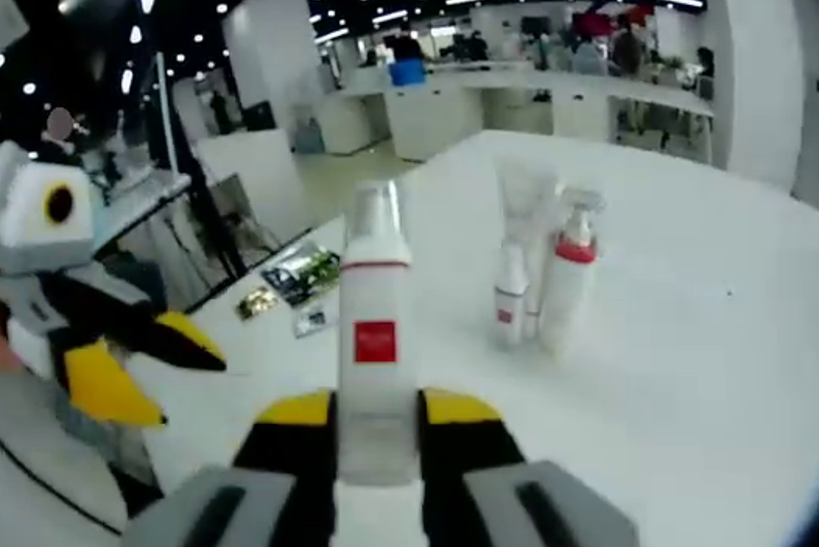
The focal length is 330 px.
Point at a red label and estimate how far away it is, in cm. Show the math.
Pixel: (374, 342)
Edge pixels: (354, 340), (396, 340)
Apparent span = 396 - 354 = 42 px
True span ~ 1.4 cm
Distance = focal length * true span / apparent span = 330 * 1.4 / 42 = 11.0 cm
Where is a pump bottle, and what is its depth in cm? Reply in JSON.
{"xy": [565, 273], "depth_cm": 23.9}
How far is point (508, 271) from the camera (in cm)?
26.8
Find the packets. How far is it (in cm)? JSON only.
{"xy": [287, 287], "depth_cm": 49.3}
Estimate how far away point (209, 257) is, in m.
1.76
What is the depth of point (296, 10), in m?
3.75
